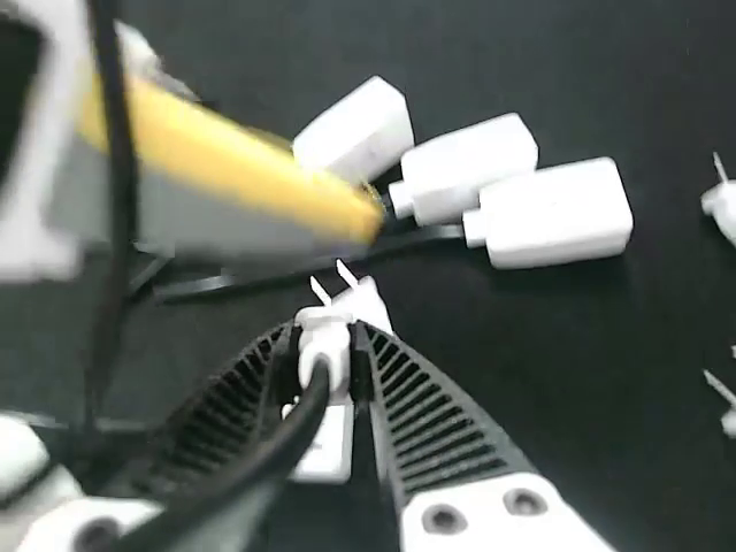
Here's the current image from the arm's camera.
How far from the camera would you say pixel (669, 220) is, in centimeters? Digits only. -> 19.7
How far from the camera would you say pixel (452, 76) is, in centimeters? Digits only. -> 24.9
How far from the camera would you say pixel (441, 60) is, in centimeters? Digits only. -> 25.5
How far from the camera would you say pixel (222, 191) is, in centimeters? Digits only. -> 9.6
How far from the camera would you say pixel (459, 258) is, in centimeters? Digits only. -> 20.7
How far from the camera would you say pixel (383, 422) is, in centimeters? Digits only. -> 9.7
